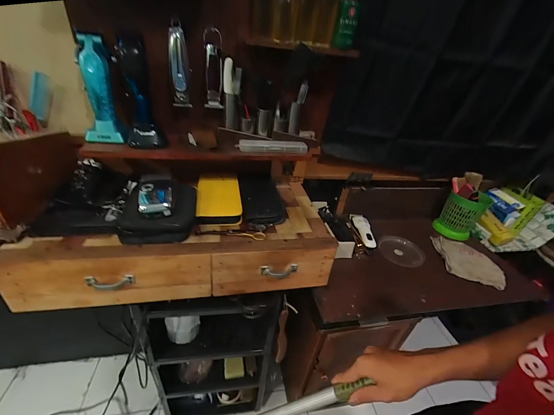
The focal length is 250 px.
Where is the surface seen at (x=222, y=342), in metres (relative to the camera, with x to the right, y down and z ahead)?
(-0.167, 0.419, 0.764)

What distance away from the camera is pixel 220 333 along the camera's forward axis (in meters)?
0.774

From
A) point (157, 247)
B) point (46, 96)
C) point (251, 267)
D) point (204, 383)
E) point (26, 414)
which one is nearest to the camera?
point (157, 247)

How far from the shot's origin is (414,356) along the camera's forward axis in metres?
0.347

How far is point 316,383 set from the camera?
821 mm

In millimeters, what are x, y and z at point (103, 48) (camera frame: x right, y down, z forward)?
(-336, -307, 485)

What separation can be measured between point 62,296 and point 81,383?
0.959m

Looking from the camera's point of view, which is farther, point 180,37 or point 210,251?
point 180,37

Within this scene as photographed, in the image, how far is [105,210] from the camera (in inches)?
18.86

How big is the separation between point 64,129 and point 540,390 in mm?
879

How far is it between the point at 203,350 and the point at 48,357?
2.926ft

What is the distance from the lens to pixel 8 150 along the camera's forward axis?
0.450m

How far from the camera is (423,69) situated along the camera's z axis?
588 millimetres

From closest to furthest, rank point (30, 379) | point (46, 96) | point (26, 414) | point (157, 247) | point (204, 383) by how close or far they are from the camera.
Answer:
point (157, 247) < point (46, 96) < point (204, 383) < point (26, 414) < point (30, 379)

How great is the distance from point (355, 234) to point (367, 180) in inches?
6.98

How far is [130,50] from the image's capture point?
1.571 ft

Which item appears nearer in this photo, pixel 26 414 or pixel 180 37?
pixel 180 37

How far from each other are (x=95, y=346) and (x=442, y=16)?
1.706 m

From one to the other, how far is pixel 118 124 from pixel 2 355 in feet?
3.957

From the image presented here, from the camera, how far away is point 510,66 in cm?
64.0

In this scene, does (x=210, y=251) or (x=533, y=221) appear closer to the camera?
(x=210, y=251)

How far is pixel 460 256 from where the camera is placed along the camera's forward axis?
2.456ft

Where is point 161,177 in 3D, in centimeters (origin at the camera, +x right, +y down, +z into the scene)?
(-23.5, -6.0, 50.9)
